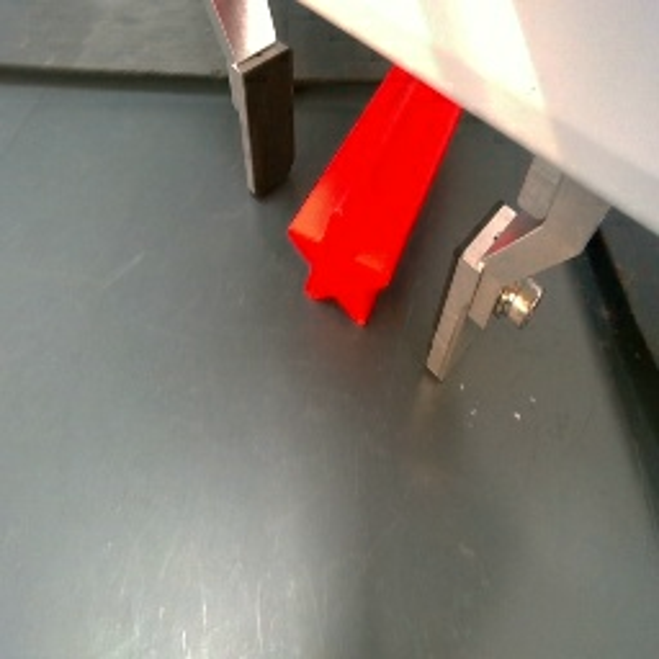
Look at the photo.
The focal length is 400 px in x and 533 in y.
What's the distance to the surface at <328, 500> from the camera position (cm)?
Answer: about 11.0 centimetres
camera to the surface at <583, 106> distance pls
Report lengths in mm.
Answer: about 61 millimetres
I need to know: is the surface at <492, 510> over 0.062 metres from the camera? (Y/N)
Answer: Y
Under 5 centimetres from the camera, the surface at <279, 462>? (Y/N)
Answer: N
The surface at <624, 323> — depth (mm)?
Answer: about 135 millimetres
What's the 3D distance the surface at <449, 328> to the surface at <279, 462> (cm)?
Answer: about 5.7 centimetres
